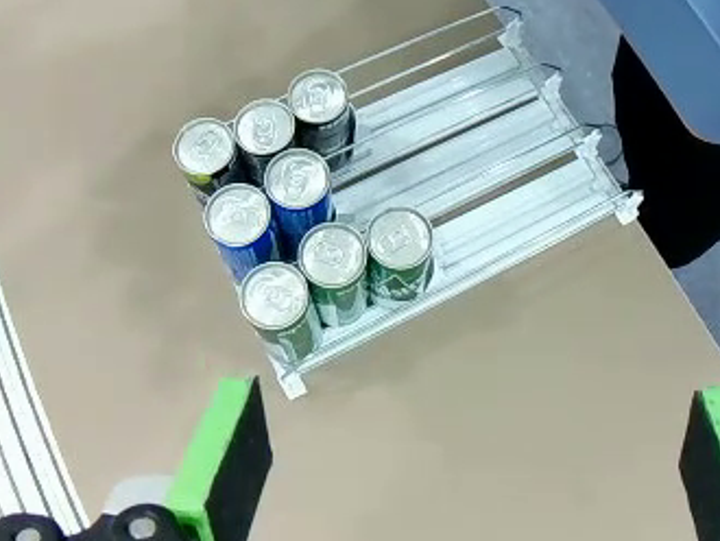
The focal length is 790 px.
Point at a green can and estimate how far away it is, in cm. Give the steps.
Pixel: (402, 234)
Opposite edges: (369, 256), (433, 256)
Span in pixels = 433 - 369 = 64 px
Actual span: about 4.8 cm
Distance from the camera = focal length * actual span / span in pixels = 790 * 4.8 / 64 = 59.2 cm
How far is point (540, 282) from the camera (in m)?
0.73
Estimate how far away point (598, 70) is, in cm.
191.7
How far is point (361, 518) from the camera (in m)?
0.63
